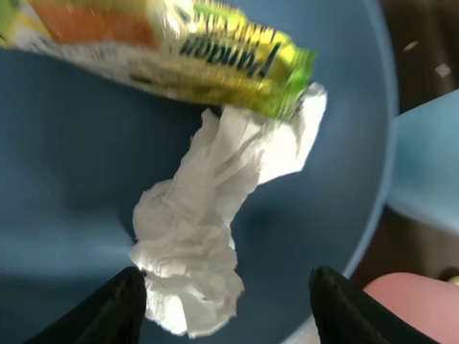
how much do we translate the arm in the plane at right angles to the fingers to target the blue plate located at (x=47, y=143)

79 millimeters to the left, 23 millimeters up

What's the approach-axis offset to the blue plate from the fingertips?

60 millimeters

